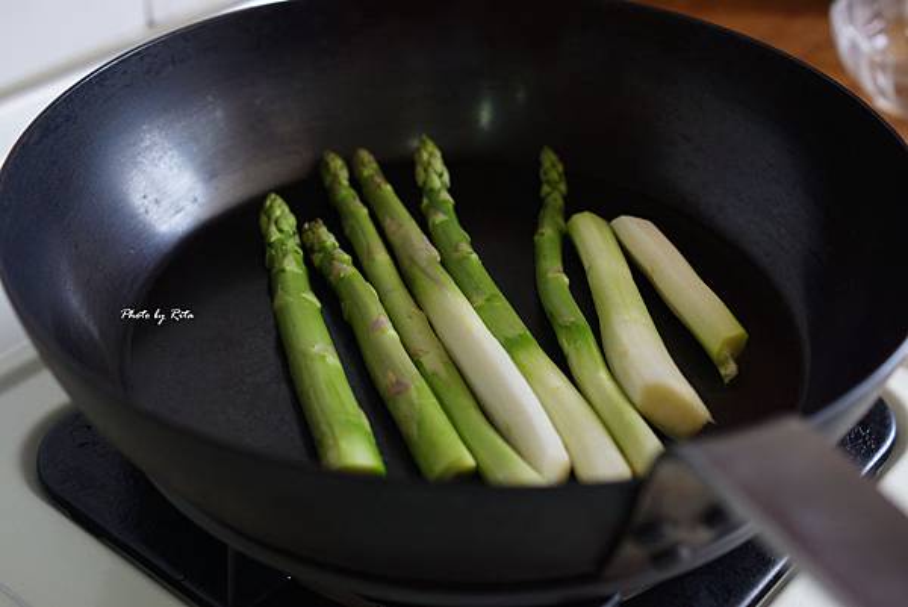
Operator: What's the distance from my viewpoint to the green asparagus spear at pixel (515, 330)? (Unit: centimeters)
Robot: 51.6 cm
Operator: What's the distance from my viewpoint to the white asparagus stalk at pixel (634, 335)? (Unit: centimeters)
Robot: 51.9 cm
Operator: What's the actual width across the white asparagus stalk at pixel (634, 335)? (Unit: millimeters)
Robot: 18 mm
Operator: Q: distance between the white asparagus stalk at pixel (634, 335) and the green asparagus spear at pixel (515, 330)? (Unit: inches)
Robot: 1.5 in
